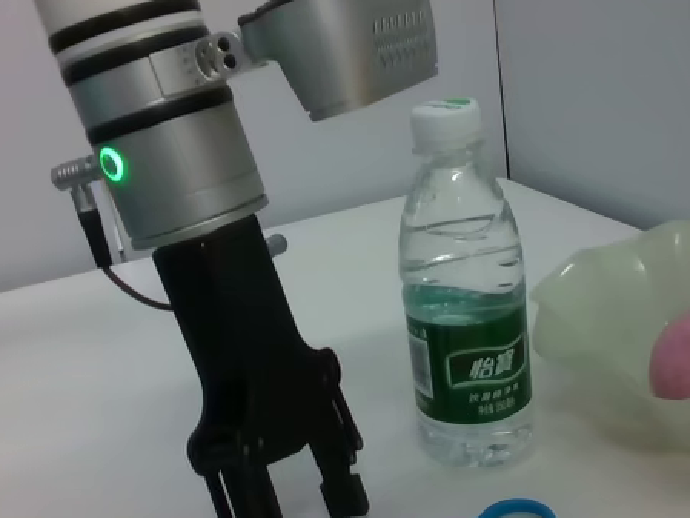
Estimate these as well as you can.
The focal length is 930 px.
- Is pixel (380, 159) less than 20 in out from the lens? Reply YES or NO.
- NO
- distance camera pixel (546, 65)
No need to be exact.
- About 34 in
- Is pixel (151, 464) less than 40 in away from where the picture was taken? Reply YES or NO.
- YES
